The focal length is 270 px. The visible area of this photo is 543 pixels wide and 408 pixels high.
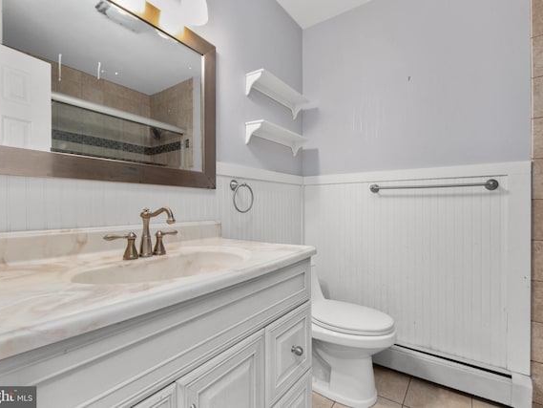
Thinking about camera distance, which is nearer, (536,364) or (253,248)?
(253,248)

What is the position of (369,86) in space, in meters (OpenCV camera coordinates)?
(0.66, -0.79, 1.83)

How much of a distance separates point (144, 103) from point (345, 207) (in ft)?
4.51

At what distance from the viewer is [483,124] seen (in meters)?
1.49

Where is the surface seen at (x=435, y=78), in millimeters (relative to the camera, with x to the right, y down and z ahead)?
(977, -743, 1612)

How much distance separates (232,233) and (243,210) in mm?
150

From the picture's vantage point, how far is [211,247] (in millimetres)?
1080

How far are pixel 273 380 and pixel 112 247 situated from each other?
685 mm

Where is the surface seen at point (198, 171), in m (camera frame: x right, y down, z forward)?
(-0.34, -0.15, 1.28)

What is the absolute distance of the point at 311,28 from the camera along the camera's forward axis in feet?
6.85

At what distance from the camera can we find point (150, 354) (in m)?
0.52

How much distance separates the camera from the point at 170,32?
118 cm

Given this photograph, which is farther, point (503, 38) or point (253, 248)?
point (503, 38)

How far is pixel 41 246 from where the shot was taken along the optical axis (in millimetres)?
797

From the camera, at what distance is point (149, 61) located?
112 centimetres

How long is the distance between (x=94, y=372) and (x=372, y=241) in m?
1.66

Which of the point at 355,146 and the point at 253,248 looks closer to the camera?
the point at 253,248

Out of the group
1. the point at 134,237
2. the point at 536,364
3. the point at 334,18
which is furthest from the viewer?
the point at 334,18

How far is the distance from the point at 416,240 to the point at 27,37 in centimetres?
193

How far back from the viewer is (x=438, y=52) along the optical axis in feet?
5.28

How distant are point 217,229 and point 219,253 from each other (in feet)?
1.05

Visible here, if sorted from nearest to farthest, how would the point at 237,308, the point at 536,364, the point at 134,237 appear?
1. the point at 237,308
2. the point at 134,237
3. the point at 536,364

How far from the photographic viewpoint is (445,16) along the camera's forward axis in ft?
5.21
